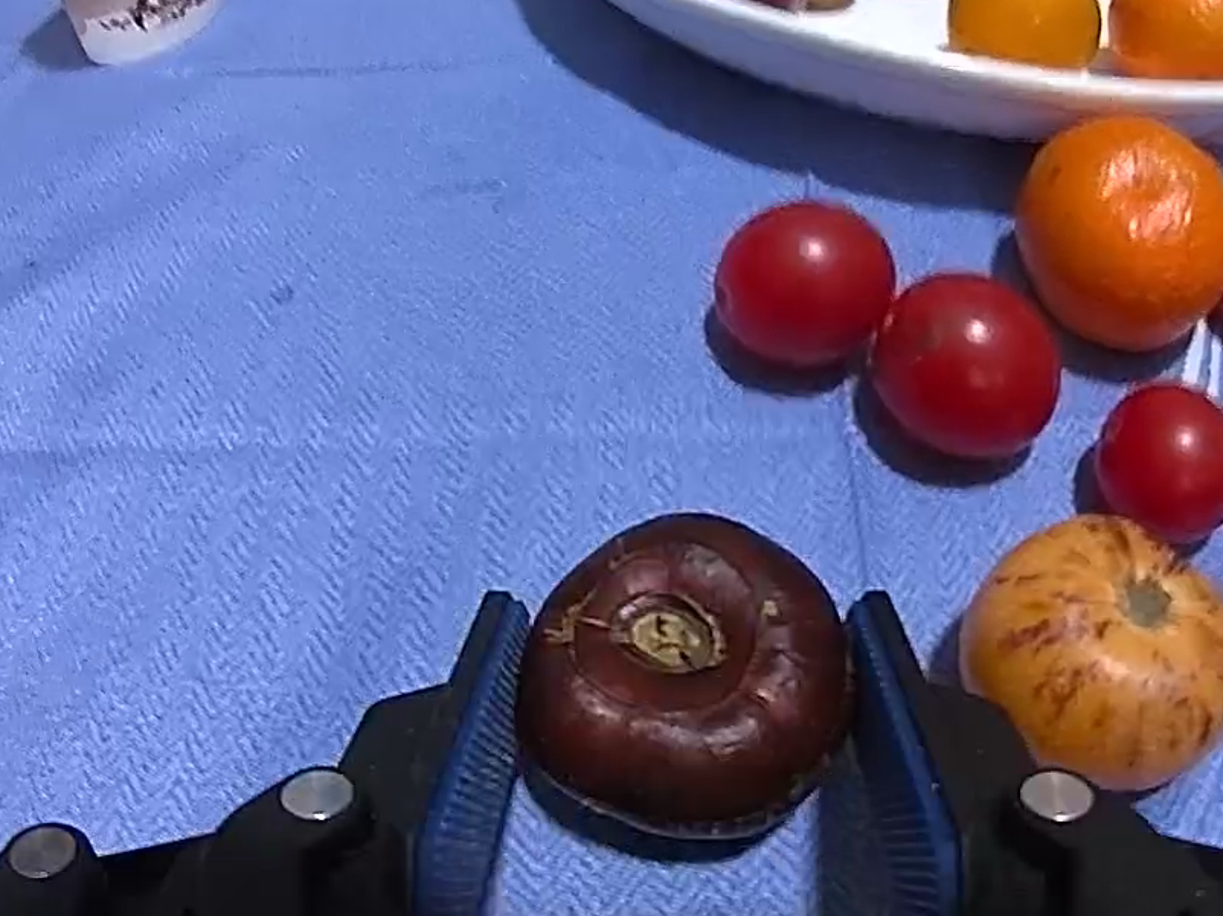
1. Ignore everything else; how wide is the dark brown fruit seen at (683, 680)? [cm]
3.9 cm
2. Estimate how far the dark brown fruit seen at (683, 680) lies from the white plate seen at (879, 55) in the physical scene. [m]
0.128 m
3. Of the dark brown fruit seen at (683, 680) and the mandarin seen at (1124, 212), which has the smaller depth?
the dark brown fruit
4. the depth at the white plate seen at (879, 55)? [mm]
175 mm
